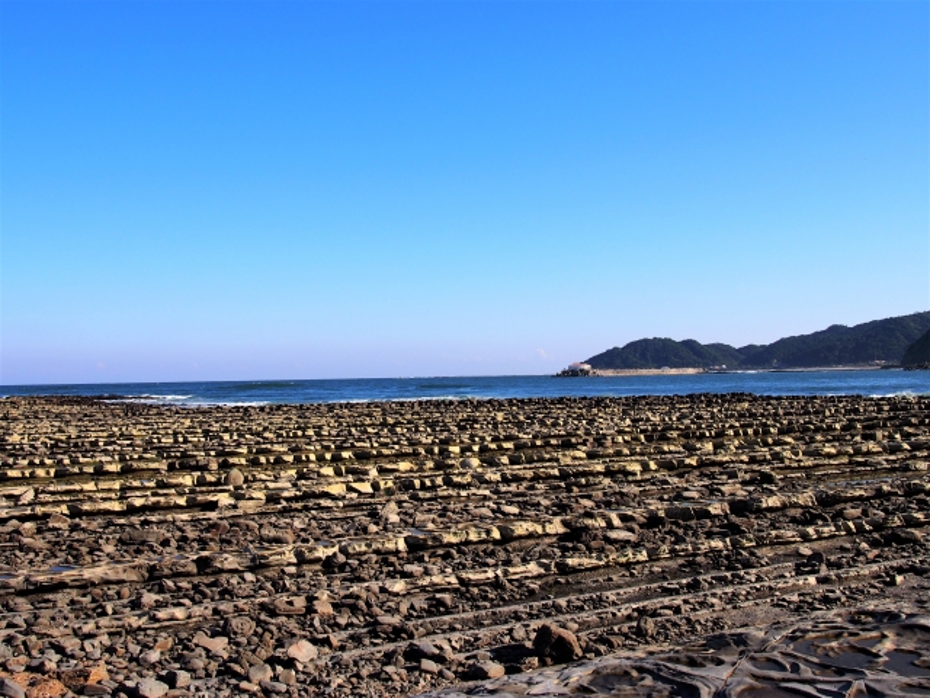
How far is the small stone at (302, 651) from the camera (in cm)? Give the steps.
Edges: (286, 652), (317, 652)
Physical size ≈ 20.9 cm
Apparent size = 317 − 286 = 31 px
Focal length ≈ 770 px
Distance from the camera = focal length × physical size / apparent size = 770 × 20.9 / 31 = 519.1 cm
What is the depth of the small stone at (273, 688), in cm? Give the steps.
Edges: (259, 684), (287, 689)
Physical size ≈ 16.7 cm
Apparent size = √((287 − 259)² + (689 − 684)²) = 28 px
Distance from the camera = focal length × physical size / apparent size = 770 × 16.7 / 28 = 459.2 cm
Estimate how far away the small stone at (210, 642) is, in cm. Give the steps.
Edges: (192, 639), (228, 646)
Physical size ≈ 24.9 cm
Apparent size = √((228 − 192)² + (646 − 639)²) = 37 px
Distance from the camera = focal length × physical size / apparent size = 770 × 24.9 / 37 = 518.2 cm
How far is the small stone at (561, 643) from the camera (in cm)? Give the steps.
Edges: (532, 646), (580, 646)
Physical size ≈ 31.6 cm
Apparent size = 580 − 532 = 48 px
Distance from the camera = focal length × physical size / apparent size = 770 × 31.6 / 48 = 506.9 cm
